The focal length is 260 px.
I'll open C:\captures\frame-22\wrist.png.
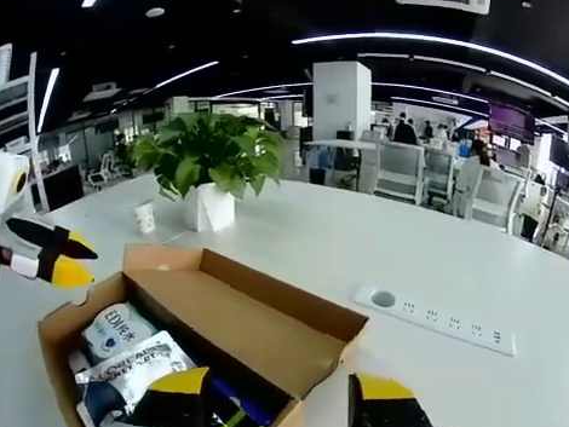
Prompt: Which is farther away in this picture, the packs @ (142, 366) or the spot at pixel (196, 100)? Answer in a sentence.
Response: Comparing the spot at pixel (196, 100) and the packs @ (142, 366), the more distant object is the spot at pixel (196, 100).

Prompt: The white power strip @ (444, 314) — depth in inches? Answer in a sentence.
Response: The camera depth at the white power strip @ (444, 314) is 12.8 inches.

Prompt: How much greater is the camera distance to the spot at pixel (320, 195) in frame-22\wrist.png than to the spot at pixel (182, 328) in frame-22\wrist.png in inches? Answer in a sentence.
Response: Taking the spot at pixel (182, 328) in frame-22\wrist.png as the reference, the spot at pixel (320, 195) in frame-22\wrist.png is farther away by 26.7 inches.

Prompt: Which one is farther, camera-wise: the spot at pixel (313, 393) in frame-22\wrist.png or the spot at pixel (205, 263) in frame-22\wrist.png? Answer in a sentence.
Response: Out of the spot at pixel (313, 393) in frame-22\wrist.png and the spot at pixel (205, 263) in frame-22\wrist.png, the one further from the camera is the spot at pixel (205, 263) in frame-22\wrist.png.

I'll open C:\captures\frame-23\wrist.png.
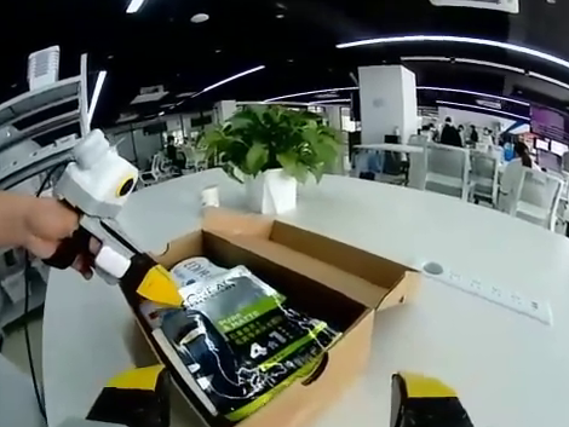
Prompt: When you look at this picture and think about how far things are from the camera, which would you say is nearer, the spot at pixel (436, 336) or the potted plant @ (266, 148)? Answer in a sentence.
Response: Of the two, the spot at pixel (436, 336) and the potted plant @ (266, 148), the one nearest the camera is the spot at pixel (436, 336).

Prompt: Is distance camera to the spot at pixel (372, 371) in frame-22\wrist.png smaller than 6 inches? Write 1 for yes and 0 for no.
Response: 0

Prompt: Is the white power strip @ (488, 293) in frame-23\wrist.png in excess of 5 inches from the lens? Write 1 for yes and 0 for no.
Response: 1

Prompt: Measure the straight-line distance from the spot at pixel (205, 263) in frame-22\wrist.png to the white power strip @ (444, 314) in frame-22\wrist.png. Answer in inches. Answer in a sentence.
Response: The distance of the spot at pixel (205, 263) in frame-22\wrist.png from the white power strip @ (444, 314) in frame-22\wrist.png is about 16.1 inches.

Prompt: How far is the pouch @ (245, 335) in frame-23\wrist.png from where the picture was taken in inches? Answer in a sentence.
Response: Seen from the camera, the pouch @ (245, 335) in frame-23\wrist.png lies at a depth of 7.6 inches.

